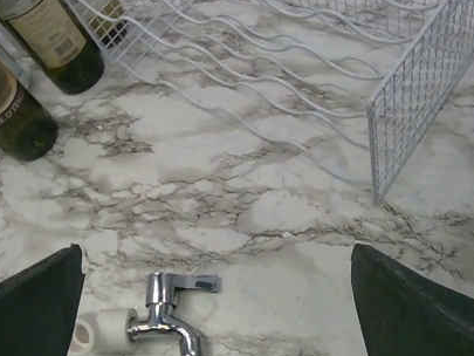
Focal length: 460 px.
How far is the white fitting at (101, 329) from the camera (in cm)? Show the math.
True size: about 3.6 cm
Edges: (100, 311), (103, 352)
Apparent size = sqrt((103 - 100)^2 + (352 - 311)^2) = 41 px
Depth = focal length * true size / apparent size = 460 * 3.6 / 41 = 40.4 cm
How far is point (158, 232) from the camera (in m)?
0.476
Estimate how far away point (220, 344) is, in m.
0.405
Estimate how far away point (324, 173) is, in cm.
45.5
